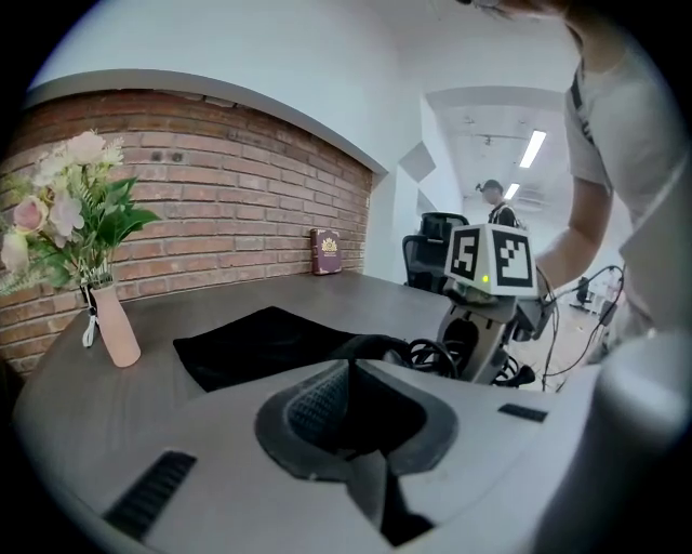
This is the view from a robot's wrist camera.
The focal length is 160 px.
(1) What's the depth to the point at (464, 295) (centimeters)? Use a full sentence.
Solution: Looking through the camera, the point at (464, 295) is about 16.2 cm away.
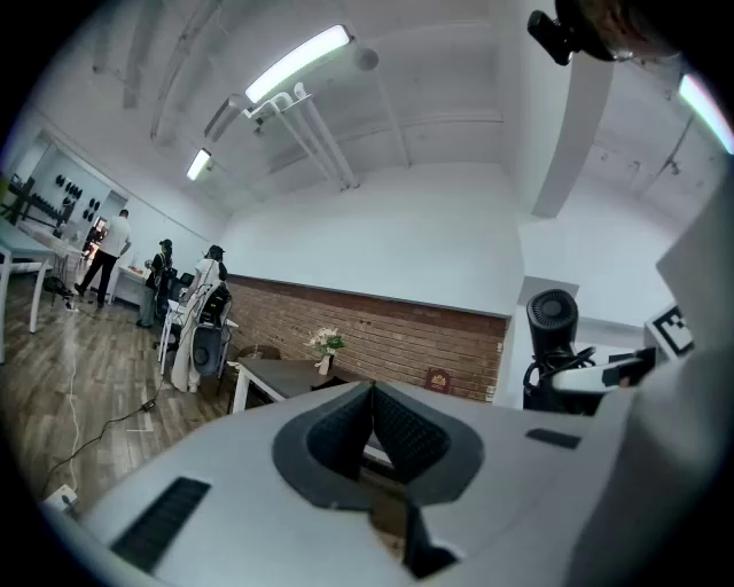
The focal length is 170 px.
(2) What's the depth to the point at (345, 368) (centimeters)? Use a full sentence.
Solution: Looking through the camera, the point at (345, 368) is about 143.7 cm away.
